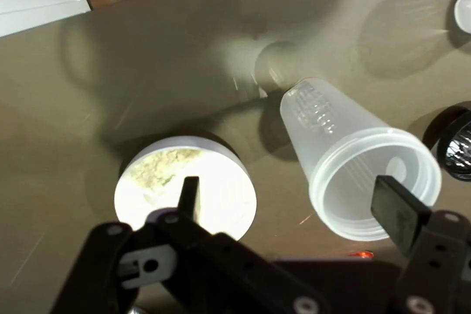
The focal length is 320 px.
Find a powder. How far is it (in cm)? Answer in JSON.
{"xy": [161, 168], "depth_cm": 35.8}
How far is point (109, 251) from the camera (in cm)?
9.7
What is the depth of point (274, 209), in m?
0.472
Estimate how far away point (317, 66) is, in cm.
36.9
